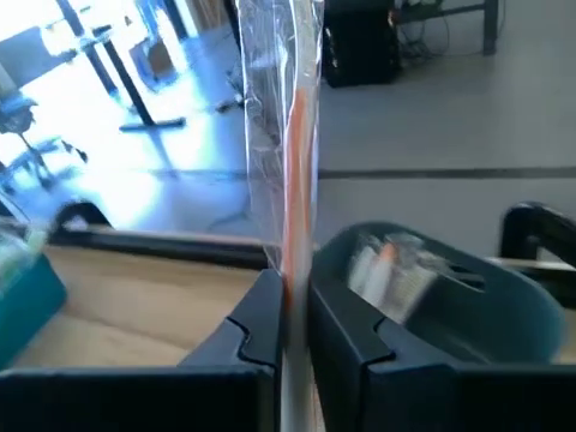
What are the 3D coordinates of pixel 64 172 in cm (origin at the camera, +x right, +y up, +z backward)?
(-177.0, 34.6, -294.7)

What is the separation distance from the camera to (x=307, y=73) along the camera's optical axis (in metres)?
0.10

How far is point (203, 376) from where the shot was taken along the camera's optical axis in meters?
0.03

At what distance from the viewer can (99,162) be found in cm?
291.5

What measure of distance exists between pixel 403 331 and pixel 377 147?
82.51 inches

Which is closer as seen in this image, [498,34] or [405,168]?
[405,168]

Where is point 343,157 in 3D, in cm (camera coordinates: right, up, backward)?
(29.0, 30.7, -208.5)

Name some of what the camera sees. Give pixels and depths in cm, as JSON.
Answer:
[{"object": "grey rectangular bin", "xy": [469, 305], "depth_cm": 25.8}, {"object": "orange handle", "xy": [292, 144], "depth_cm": 10.3}]

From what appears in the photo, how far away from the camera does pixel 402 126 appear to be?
218.0cm

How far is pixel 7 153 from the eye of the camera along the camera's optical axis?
294.3 centimetres

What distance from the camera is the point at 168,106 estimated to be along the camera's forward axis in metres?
3.38

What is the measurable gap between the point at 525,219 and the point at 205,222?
1.75 metres

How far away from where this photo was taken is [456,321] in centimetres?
27.2

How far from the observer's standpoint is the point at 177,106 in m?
3.32

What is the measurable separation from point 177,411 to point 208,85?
3.71 meters

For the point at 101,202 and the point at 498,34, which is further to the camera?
the point at 498,34

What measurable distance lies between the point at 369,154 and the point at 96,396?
2.09 metres

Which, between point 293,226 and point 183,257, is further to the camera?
point 183,257
